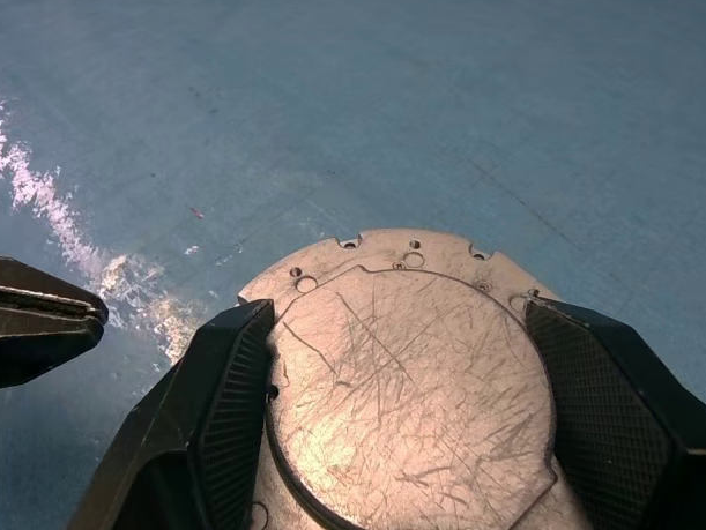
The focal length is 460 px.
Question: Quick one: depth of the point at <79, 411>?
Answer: 14.0 cm

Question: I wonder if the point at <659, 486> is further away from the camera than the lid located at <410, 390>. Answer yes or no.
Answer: no

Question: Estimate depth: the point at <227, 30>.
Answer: 29.2 cm

